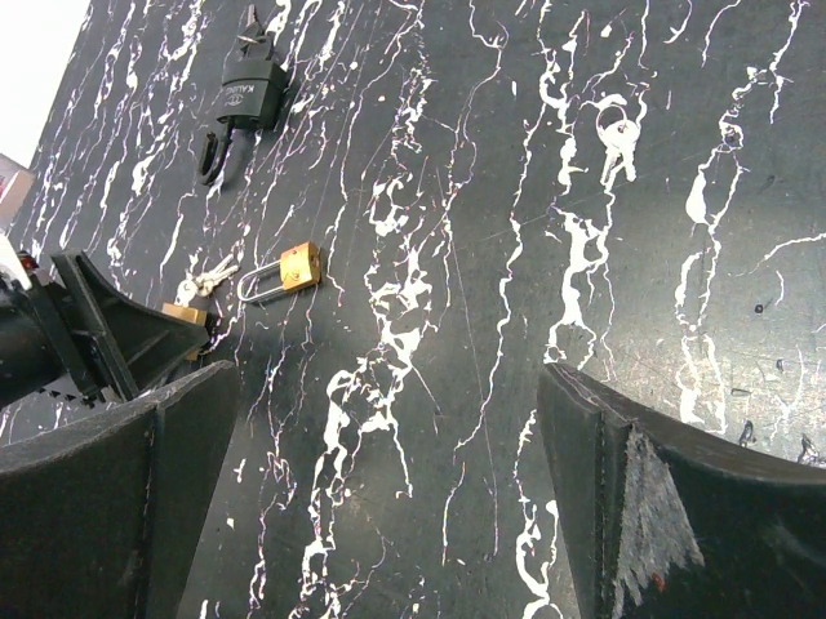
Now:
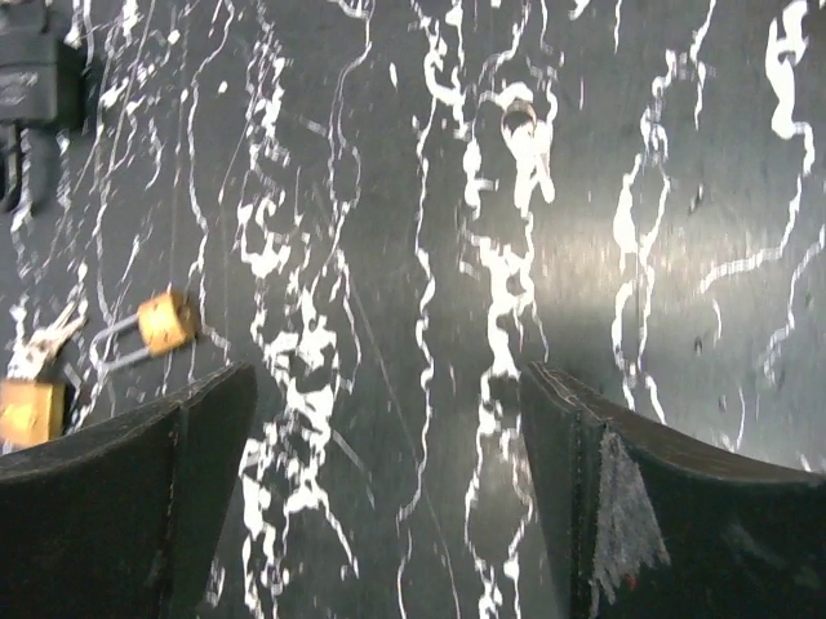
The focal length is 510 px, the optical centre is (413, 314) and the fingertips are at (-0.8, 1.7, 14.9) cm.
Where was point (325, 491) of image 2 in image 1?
[396, 419]
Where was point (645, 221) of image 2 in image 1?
[717, 200]
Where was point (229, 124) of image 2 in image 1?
[380, 124]
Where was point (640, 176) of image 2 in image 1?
[715, 163]
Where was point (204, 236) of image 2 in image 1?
[343, 206]
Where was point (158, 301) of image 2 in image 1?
[297, 249]
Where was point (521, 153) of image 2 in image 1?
[611, 145]
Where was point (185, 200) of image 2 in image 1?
[335, 179]
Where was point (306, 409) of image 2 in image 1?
[395, 345]
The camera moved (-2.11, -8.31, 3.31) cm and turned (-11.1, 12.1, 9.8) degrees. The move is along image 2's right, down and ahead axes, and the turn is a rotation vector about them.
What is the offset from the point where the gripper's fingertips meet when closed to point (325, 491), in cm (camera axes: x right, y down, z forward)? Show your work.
Same point in image 1: (396, 419)
Lens distortion: small
With the camera's turn undone = (396, 419) rotated by (11.1, -12.1, -9.8) degrees = (298, 331)
Shift in y = 331 - 491 = -160 px
Pixels from centre = 331 - 314 = 17 px
Depth = (focal length * move down - pixels from centre * move ahead) / shift = (510 * (-8.31) - 17 * 3.31) / (-160) = (-4238.1 - 56.27) / (-160) = -4294.37 / (-160) = 26.8 cm
Right of the camera = (x - centre x) * depth / focal length = (325 - 413) * 26.8 / 510 = -4.6 cm
Down from the camera = (y - centre y) * depth / focal length = (491 - 314) * 26.8 / 510 = 9.3 cm
Offset = (right, down, depth) - fingertips = (-4.6, 9.3, 26.8) - (-0.8, 1.7, 14.9) = (-3.8, 7.6, 11.9) cm
Would closing now pinch that exact spot? no
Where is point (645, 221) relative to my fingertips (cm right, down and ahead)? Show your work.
Same point in image 1: (717, 200)
Lens distortion: small
With the camera's turn undone = (717, 200) rotated by (11.1, -12.1, -9.8) degrees = (571, 65)
Shift in y = 65 - 221 = -156 px
Pixels from centre = 65 - 314 = -249 px
Depth = (focal length * move down - pixels from centre * move ahead) / shift = (510 * (-8.31) - (-249) * 3.31) / (-156) = (-4238.1 - (-824.19)) / (-156) = -3413.91 / (-156) = 21.9 cm
Right of the camera = (x - centre x) * depth / focal length = (645 - 413) * 21.9 / 510 = 10.0 cm
Down from the camera = (y - centre y) * depth / focal length = (221 - 314) * 21.9 / 510 = -4.0 cm
Offset = (right, down, depth) - fingertips = (10.0, -4.0, 21.9) - (-0.8, 1.7, 14.9) = (10.8, -5.7, 7.0) cm
Would closing now pinch that exact spot? no
